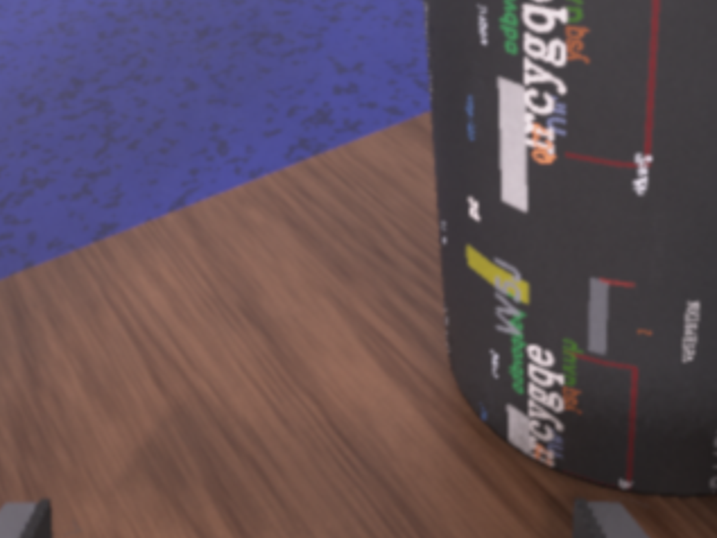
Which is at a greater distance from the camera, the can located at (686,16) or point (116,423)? Point (116,423) sits farther back.
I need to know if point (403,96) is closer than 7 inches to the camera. No.
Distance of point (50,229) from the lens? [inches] 9.3 inches or so.
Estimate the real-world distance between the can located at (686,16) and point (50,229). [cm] Somewhere around 16.0 centimeters.
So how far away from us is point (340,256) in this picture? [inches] 8.6 inches or so.
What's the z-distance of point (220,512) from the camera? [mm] Roughly 170 millimeters.
